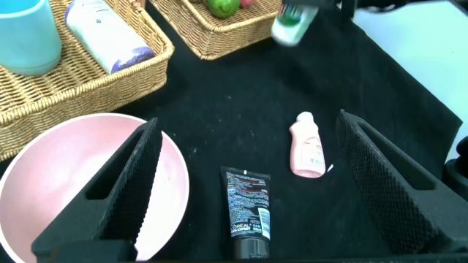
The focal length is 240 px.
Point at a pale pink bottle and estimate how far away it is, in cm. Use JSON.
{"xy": [308, 160], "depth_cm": 35.3}
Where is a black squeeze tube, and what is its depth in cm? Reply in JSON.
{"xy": [246, 183], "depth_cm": 31.7}
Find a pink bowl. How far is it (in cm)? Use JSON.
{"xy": [59, 161], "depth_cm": 23.2}
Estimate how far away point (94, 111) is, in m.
0.29
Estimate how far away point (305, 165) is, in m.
0.35
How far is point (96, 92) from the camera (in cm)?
26.7
